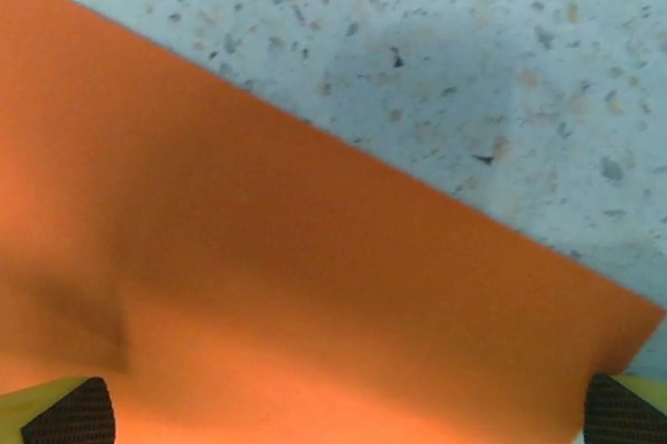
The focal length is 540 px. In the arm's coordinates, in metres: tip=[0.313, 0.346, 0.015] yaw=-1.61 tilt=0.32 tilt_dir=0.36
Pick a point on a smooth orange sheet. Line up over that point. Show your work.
Smooth orange sheet: pixel (329, 346)
Going straight down, the gripper lands at: (350, 388)
Offset right in the picture ≈ -0.004 m
Offset up in the picture ≈ 0.008 m
Picture right, in the arm's axes = (cos(yaw), sin(yaw)) = (cos(-1.61), sin(-1.61)) = (-0.039, -0.999)
Picture up, in the arm's axes = (-sin(yaw), cos(yaw)) = (0.999, -0.039)
Move = offset right × picture right + offset up × picture up = -0.004 × (-0.039, -0.999) + 0.008 × (0.999, -0.039) = (0.008, 0.004) m
Goal = tip + move = (0.313, 0.346) + (0.008, 0.004) = (0.321, 0.350) m
Distance to move = √(0.008² + 0.004²) = 0.009 m
Lined up already (within 0.02 m)? 0.009 < 0.02, so yes
